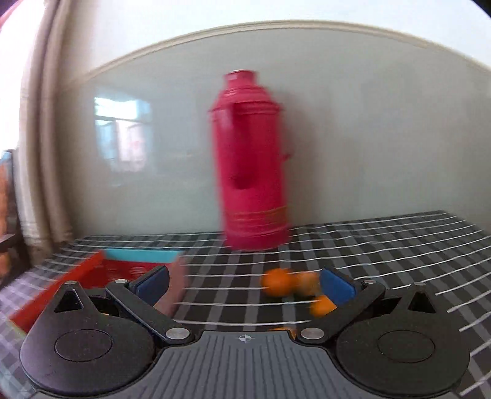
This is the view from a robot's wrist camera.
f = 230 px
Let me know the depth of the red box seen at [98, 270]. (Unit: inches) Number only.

13.0

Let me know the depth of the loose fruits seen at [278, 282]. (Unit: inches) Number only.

11.1

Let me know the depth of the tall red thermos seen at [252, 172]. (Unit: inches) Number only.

16.0

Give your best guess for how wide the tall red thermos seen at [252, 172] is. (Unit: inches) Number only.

5.4

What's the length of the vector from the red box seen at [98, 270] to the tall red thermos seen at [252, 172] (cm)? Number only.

32.5

